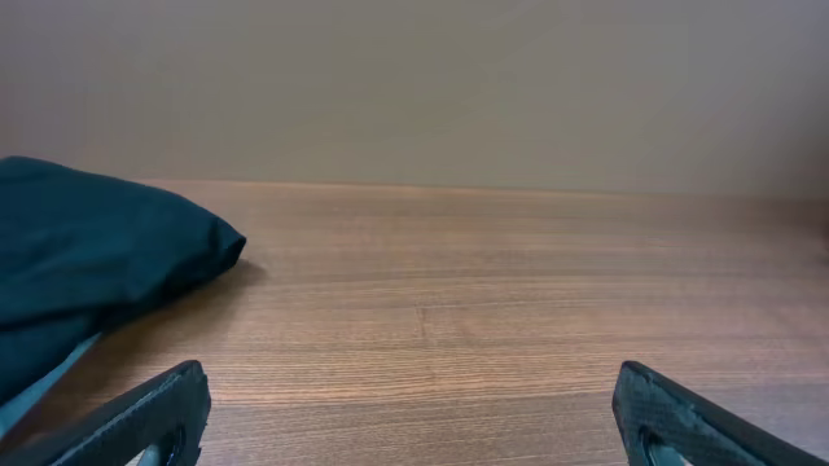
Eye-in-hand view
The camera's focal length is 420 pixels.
Question: How far ahead of the fingertips, along the approach axis, is the dark fabric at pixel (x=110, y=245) in millimeters? Just the number.
Answer: 214

Question: For alignment with the dark fabric, is a left correction of the hand required?
Answer: Yes

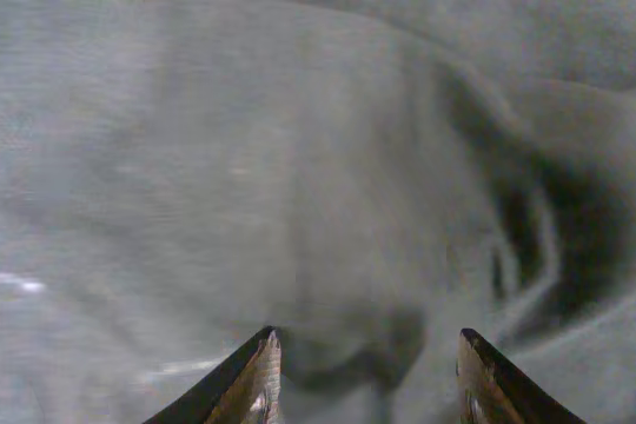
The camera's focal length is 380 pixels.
Question: How far ahead of the fingertips, along the approach axis, is the cloth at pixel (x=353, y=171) in millimeters? Just the number.
Answer: 51

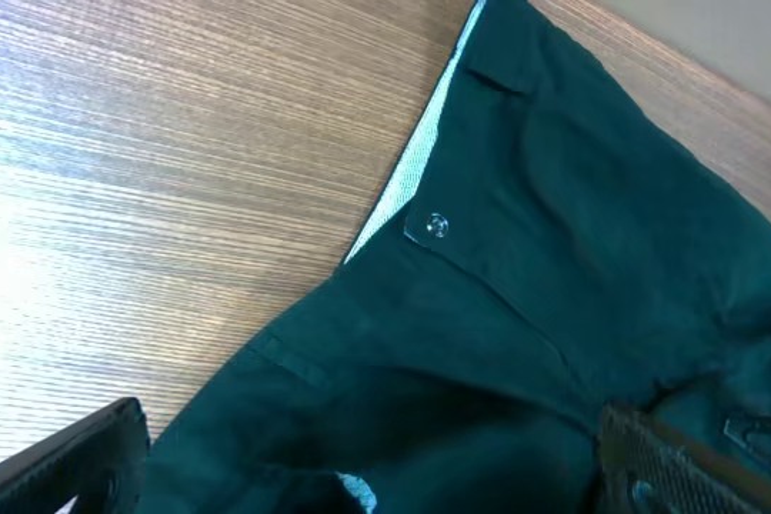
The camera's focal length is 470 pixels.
Question: How far ahead of the fingertips, along the approach axis, is the snap button at pixel (x=439, y=226) in millimeters? Just the number.
Answer: 193

